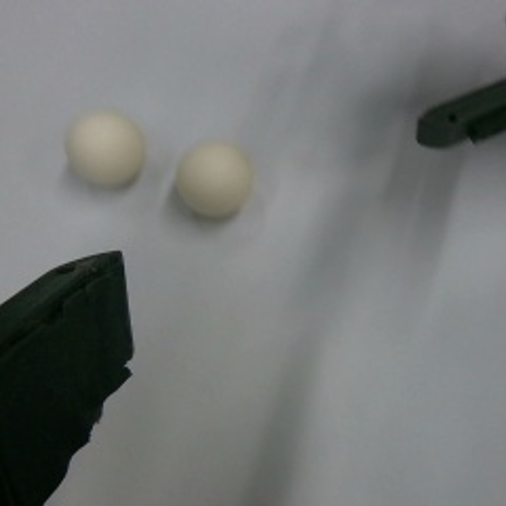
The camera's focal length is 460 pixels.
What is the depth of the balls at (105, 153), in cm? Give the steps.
Actual span ≈ 4.0 cm
Opposite edges: (105, 110), (105, 188)
Span in pixels = 188 - 110 = 78 px
Depth = focal length * actual span / span in pixels = 460 * 4.0 / 78 = 23.6 cm
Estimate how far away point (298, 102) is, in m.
0.292
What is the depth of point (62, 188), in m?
0.260
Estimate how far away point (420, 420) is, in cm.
23.1
